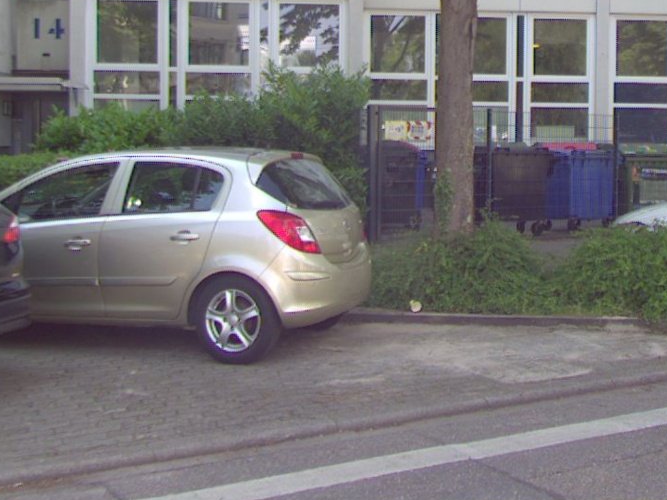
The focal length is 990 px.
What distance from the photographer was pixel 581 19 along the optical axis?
893 inches

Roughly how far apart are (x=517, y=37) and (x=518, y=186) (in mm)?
7314

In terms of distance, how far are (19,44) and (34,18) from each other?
0.59 meters

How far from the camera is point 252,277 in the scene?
6.94m

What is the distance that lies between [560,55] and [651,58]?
107 inches

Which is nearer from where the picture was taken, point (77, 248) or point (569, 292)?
point (77, 248)

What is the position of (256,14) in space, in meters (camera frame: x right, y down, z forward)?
(-1.80, -5.35, 23.24)

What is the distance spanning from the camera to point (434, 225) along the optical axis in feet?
32.5

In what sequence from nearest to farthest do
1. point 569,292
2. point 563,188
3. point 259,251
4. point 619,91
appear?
1. point 259,251
2. point 569,292
3. point 563,188
4. point 619,91

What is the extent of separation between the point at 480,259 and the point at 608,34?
13.6 m

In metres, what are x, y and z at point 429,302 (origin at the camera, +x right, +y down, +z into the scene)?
(0.88, 0.45, 9.02)

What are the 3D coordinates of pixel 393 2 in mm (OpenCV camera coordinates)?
(1319, -5147, 21058)

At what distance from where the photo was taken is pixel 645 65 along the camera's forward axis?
25591 mm

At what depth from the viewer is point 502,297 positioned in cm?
873

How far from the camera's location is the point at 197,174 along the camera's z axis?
7.21 meters

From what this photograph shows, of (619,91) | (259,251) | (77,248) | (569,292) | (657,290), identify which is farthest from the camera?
(619,91)

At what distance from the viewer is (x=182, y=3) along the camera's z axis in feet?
64.1

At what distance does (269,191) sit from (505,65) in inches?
601

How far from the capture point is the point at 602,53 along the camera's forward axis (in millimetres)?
21127

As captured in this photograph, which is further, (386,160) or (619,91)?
(619,91)

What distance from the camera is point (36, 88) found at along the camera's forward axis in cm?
1913

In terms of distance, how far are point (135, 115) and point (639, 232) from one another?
10815 mm

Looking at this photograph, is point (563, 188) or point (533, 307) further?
point (563, 188)
